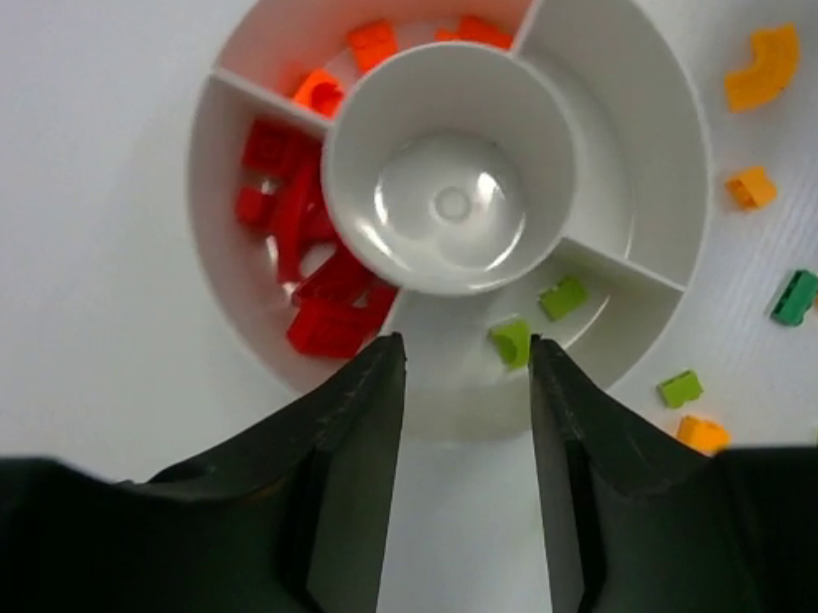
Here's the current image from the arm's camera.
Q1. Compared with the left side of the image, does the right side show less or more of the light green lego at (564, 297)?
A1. more

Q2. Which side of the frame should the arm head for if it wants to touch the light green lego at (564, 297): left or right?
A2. right

